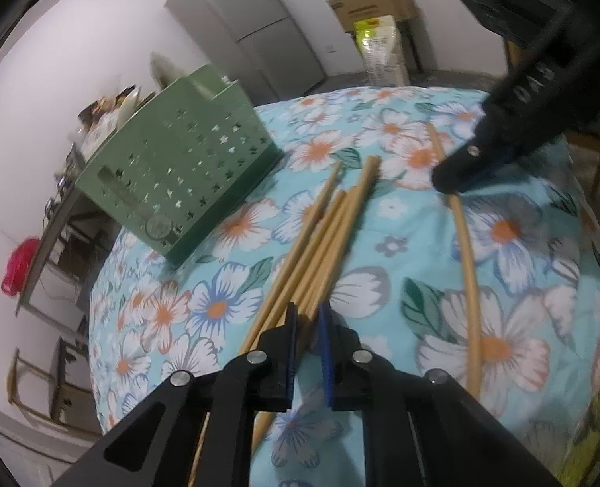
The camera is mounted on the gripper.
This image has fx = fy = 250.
1. I need the actual distance from the surface at [224, 260] to the flowered cloth seen at [404, 230], not the on-screen one. [millimetres] Just the number.
133
2. I need the actual distance from the surface at [400, 106] to the surface at [151, 290], not the on-screen one. [millimetres] Just the number.
314
3. I need the actual distance from the surface at [330, 169] to the surface at [249, 364], not the on-screen one. [millimetres] Just the number.
166
4. I need the actual distance from the surface at [274, 114] to the surface at [454, 280], not the on-screen one. [millimetres] Just the number.
330
